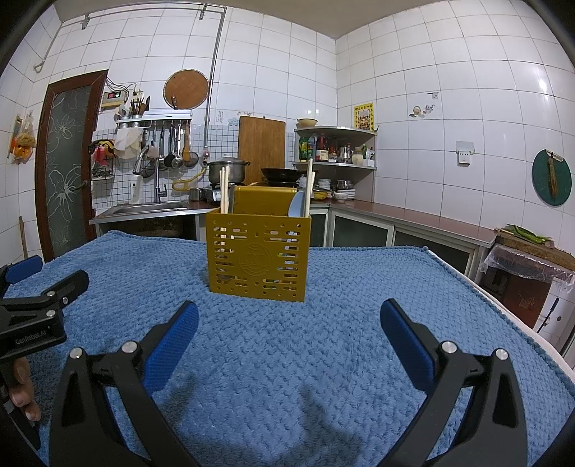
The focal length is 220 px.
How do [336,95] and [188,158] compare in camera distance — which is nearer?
[188,158]

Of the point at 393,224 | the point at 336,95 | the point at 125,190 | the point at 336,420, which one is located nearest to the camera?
the point at 336,420

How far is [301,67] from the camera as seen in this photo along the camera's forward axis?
1743 millimetres

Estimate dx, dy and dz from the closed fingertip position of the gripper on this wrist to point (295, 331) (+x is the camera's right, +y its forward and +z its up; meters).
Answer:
(0.008, 0.130, -0.084)

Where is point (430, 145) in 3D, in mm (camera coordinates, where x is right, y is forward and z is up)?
(1067, 1311, 678)

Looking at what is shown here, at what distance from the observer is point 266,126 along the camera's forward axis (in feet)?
5.680

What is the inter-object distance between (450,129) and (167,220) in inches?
77.20

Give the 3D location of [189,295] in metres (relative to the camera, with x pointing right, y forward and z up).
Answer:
(-0.155, 0.317, -0.093)

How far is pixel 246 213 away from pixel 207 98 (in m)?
1.577

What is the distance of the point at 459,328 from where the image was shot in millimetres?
237

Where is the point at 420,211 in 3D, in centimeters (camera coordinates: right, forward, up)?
(102.4, 148.7, 19.3)

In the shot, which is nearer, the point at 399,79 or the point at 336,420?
the point at 336,420

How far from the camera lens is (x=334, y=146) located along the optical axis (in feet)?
6.158

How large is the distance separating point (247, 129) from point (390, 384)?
6.096 feet

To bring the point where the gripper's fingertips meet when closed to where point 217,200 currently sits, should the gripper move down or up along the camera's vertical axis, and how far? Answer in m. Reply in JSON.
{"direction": "up", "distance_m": 0.236}

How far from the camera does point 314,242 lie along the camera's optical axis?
1.580m

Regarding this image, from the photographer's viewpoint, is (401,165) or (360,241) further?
(401,165)

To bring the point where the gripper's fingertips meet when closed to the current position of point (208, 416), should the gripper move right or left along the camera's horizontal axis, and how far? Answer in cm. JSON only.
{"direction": "left", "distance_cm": 6.8}

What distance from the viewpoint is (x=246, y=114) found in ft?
5.372

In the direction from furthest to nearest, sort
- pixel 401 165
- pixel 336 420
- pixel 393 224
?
1. pixel 401 165
2. pixel 393 224
3. pixel 336 420

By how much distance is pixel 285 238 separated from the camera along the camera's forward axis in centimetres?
30.6

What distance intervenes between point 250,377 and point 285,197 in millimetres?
275

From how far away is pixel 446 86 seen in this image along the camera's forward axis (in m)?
1.038

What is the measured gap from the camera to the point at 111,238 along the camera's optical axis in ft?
1.728

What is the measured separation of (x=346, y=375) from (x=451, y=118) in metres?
1.746

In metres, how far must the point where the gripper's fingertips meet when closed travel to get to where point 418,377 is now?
0.087

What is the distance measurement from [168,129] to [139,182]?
446mm
